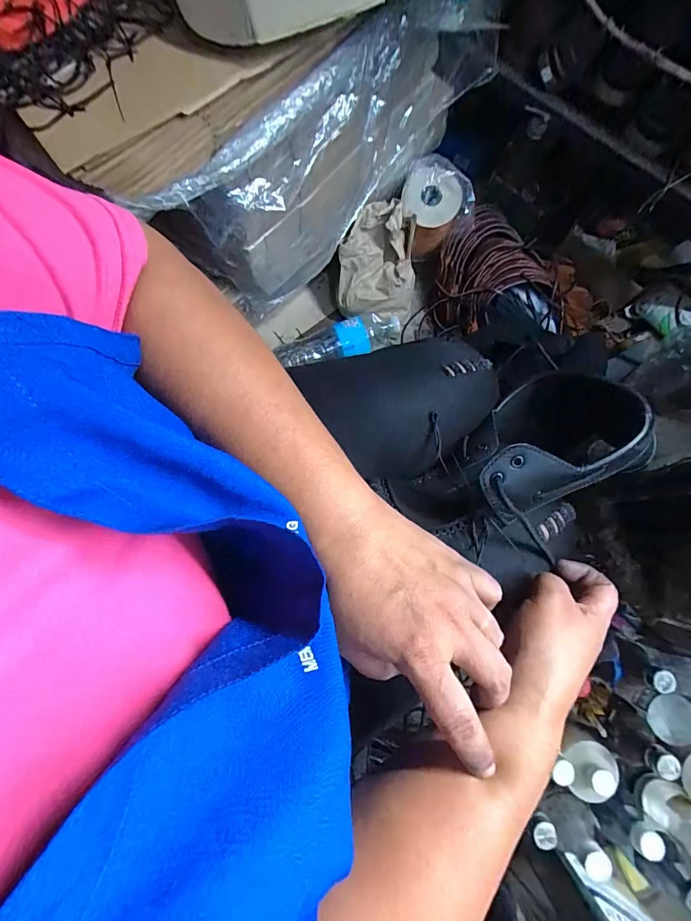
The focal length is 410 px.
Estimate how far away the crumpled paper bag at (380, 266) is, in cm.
73.7
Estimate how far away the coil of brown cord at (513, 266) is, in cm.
76.3
